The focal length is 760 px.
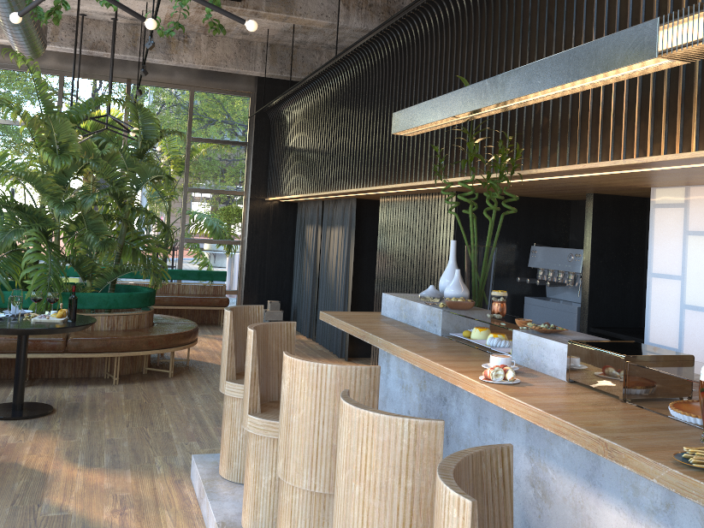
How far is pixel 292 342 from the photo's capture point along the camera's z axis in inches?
162

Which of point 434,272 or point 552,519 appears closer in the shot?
point 552,519

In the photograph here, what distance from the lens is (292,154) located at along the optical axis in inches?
429

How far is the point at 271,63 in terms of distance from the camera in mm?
11698

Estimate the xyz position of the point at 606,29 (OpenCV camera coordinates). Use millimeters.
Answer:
(1350, -1242, 3886)

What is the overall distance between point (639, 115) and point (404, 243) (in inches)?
176

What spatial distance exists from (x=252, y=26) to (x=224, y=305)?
27.7 ft

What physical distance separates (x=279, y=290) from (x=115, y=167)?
14.4 feet

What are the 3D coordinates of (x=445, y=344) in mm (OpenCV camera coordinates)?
(495, 422, 4042)

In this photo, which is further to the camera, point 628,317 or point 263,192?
point 263,192

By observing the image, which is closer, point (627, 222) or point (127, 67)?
point (627, 222)

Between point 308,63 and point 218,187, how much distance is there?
8.17 feet

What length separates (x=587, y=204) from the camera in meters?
6.04

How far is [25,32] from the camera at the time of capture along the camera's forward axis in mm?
8124

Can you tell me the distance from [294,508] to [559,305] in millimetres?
3933

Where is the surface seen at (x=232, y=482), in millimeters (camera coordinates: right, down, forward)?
(-679, 1242, 4510)

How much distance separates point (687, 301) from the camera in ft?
15.5

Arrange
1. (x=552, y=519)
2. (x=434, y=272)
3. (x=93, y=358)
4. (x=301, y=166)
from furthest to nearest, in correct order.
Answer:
(x=301, y=166) > (x=93, y=358) > (x=434, y=272) > (x=552, y=519)

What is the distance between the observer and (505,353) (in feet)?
11.9

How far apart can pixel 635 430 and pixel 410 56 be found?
16.1ft

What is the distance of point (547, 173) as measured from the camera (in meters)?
4.43

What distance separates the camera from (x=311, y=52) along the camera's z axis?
11.9 m

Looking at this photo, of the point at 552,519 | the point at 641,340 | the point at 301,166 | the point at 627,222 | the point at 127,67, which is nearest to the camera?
the point at 552,519
